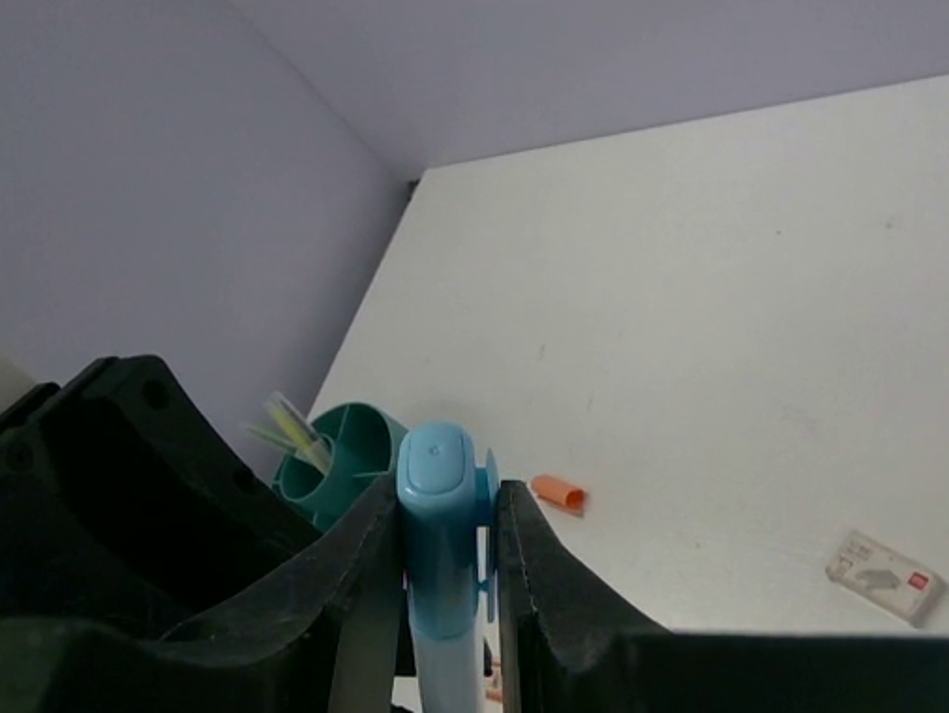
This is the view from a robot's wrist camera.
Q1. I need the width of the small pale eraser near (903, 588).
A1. 33 millimetres.

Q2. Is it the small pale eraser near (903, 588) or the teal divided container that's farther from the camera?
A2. The teal divided container.

